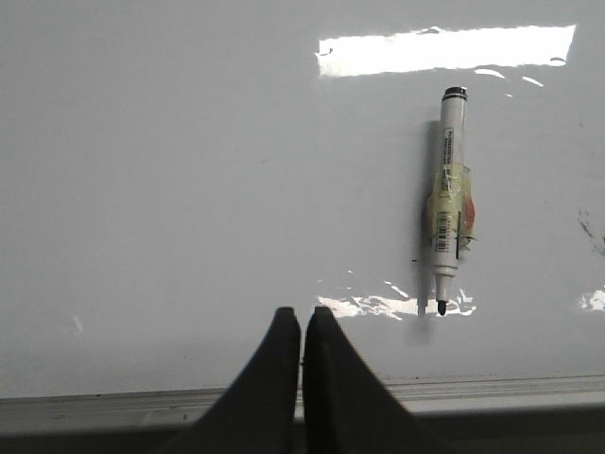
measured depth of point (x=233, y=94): 30.5 centimetres.
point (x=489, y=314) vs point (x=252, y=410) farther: Point (x=489, y=314).
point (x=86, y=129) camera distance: 29.5 centimetres.
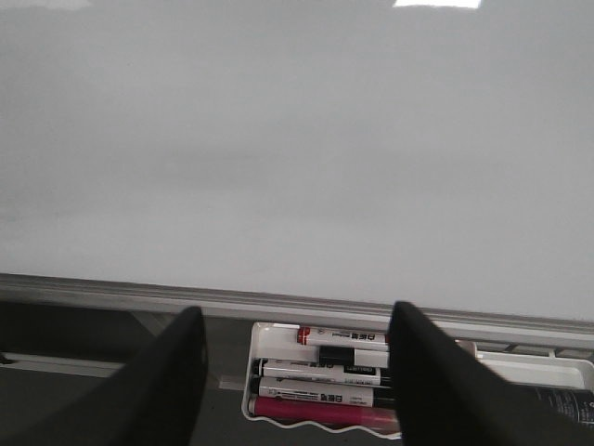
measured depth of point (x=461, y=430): 7.3 centimetres.
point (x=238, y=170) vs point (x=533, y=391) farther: Point (x=533, y=391).
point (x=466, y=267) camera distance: 26.2 centimetres.
